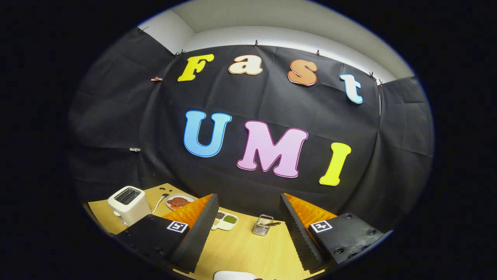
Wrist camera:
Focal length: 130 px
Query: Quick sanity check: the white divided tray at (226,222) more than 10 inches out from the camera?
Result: Yep.
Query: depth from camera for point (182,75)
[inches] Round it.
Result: Around 31 inches.
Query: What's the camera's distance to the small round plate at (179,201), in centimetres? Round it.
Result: Around 60 centimetres.
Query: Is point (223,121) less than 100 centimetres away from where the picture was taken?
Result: Yep.
